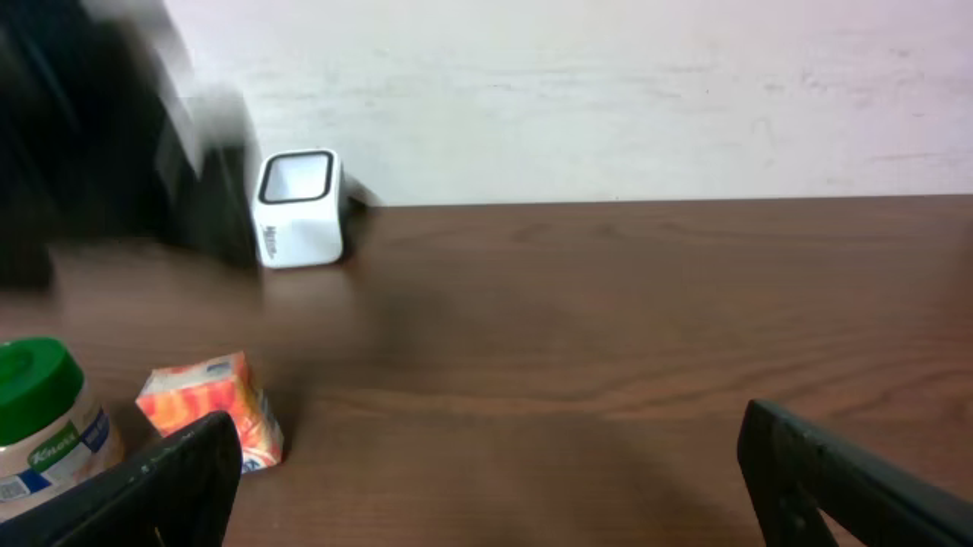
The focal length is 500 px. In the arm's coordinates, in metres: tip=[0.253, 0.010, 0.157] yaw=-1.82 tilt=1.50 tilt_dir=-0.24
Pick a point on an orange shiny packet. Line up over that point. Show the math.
Orange shiny packet: pixel (193, 389)
Where the gripper would land: below the image
Error right in the image ≈ -0.157 m
Error up in the image ≈ 0.124 m
Image right, in the arm's axes = (cos(yaw), sin(yaw)) = (cos(-1.82), sin(-1.82)) = (-0.247, -0.969)
Image up, in the arm's axes = (-sin(yaw), cos(yaw)) = (0.969, -0.247)
Move = error right × image right + error up × image up = -0.157 × (-0.247, -0.969) + 0.124 × (0.969, -0.247) = (0.159, 0.122) m
Target = tip + move = (0.253, 0.010) + (0.159, 0.122) = (0.412, 0.132) m
Length of the move = √(0.159² + 0.122²) = 0.200 m
Lined up before moving (within 0.02 m)? 0.200 ≥ 0.02, so no
